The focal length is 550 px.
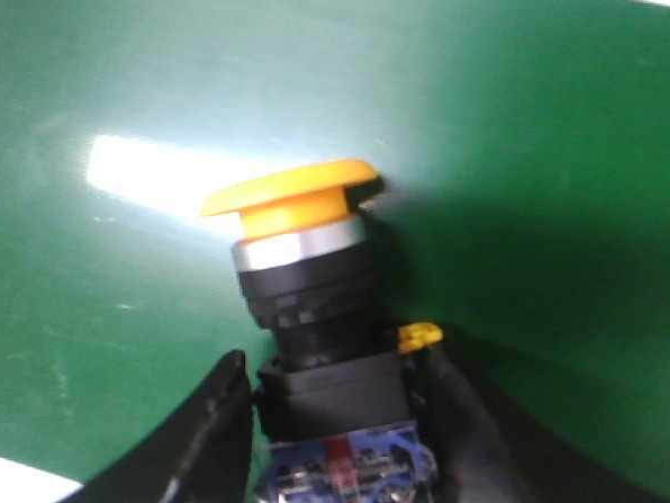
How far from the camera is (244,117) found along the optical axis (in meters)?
0.136

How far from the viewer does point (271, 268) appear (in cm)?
10.4

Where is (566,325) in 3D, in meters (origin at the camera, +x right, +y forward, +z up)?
(0.054, 0.130, -0.017)

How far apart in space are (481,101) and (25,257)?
12.1cm

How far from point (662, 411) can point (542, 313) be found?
34 mm

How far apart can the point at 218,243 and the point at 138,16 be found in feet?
0.196

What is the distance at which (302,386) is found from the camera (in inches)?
4.03

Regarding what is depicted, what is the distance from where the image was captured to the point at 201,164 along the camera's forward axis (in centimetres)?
13.7

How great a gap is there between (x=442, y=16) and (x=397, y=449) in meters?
0.096

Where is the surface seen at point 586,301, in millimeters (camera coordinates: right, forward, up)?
(58, 129, -11)

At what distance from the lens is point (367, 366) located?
0.103 m

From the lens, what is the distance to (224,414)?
90mm

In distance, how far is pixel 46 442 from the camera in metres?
0.145

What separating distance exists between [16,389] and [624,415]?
15.0cm

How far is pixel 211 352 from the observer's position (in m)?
0.140

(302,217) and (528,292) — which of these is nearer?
(302,217)

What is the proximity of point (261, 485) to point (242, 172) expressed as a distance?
7.1cm

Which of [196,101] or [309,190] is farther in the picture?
[196,101]

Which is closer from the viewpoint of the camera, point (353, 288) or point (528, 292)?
point (353, 288)

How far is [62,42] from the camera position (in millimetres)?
140

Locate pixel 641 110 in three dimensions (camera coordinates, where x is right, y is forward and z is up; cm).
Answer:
(7.0, 12.6, 3.2)
